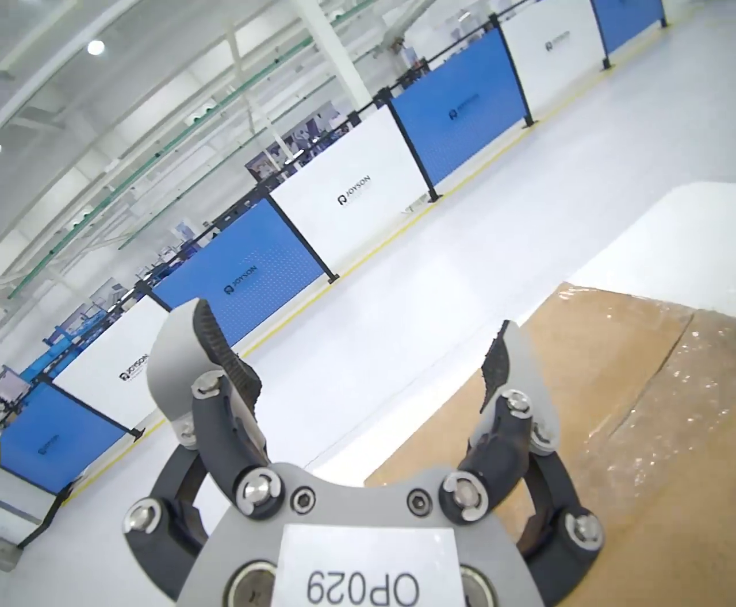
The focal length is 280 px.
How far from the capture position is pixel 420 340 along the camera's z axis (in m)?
1.627

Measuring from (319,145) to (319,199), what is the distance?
515mm

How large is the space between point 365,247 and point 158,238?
842.0cm

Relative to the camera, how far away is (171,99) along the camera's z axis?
600.6 cm

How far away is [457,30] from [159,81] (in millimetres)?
8143

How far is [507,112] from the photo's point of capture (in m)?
2.866

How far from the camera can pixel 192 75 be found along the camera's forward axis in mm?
5768

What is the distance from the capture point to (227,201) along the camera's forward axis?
28.746 feet

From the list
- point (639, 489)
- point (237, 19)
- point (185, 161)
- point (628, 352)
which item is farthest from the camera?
point (185, 161)

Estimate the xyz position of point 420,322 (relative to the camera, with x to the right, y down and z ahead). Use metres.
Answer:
(0.390, 0.071, 1.745)

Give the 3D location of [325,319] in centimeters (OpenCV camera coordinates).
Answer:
(-29.4, 7.6, 249.2)

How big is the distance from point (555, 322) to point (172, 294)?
3040mm

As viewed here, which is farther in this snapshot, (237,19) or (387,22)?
(387,22)

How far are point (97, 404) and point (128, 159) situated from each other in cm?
645.2

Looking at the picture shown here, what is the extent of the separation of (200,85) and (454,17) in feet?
24.041

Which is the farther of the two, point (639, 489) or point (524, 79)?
point (524, 79)

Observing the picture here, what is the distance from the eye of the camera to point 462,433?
0.819 feet

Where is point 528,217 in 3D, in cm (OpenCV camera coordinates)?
(121.4, -66.6, 191.9)

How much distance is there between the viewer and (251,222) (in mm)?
2549

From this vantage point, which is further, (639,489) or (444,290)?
(444,290)

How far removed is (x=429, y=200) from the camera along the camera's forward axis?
3.115 metres

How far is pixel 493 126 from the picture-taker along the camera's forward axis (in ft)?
9.475

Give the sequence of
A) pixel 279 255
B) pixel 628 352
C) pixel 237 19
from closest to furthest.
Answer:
pixel 628 352 < pixel 279 255 < pixel 237 19
